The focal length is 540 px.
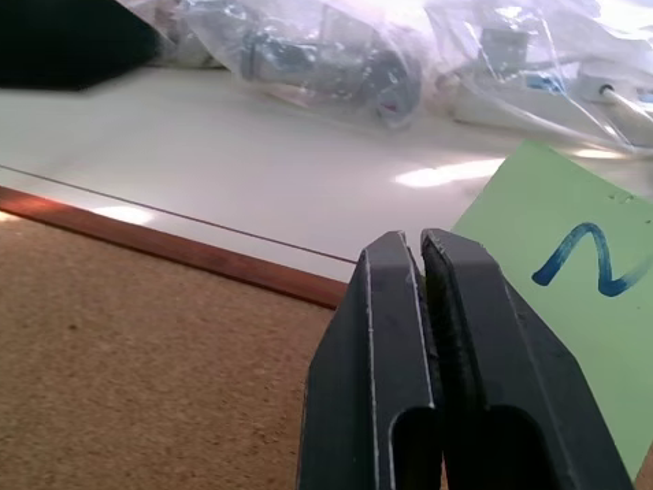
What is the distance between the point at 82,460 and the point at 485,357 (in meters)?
0.169

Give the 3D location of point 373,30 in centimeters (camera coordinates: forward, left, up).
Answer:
(45.7, -4.0, 18.5)

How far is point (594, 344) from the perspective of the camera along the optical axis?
0.108 meters

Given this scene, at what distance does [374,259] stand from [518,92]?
0.391 metres

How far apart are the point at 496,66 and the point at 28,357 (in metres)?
0.379

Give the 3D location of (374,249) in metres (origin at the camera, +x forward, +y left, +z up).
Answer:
(0.086, -0.008, -0.001)

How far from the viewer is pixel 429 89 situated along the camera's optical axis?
0.463 m

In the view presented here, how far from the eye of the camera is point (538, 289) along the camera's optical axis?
4.55 inches

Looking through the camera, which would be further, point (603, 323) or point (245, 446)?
point (245, 446)

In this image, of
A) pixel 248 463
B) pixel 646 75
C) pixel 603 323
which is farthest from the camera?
pixel 646 75

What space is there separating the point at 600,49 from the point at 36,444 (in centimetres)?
42.7

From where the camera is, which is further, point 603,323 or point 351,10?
point 351,10

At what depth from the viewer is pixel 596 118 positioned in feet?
1.349

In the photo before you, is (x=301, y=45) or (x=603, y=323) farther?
(x=301, y=45)

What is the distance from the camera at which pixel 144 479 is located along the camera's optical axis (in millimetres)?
180

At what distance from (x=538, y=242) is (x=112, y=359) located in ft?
0.569

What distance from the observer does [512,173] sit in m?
0.139

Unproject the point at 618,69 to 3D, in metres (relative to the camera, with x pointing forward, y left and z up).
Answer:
(0.396, -0.222, 0.134)

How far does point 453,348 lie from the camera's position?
6.7 centimetres

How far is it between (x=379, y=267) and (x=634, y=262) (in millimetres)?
77

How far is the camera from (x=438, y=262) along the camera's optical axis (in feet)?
0.264

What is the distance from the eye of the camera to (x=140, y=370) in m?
0.218

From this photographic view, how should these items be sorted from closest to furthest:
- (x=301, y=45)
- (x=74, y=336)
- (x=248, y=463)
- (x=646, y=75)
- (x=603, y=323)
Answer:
(x=603, y=323)
(x=248, y=463)
(x=74, y=336)
(x=646, y=75)
(x=301, y=45)
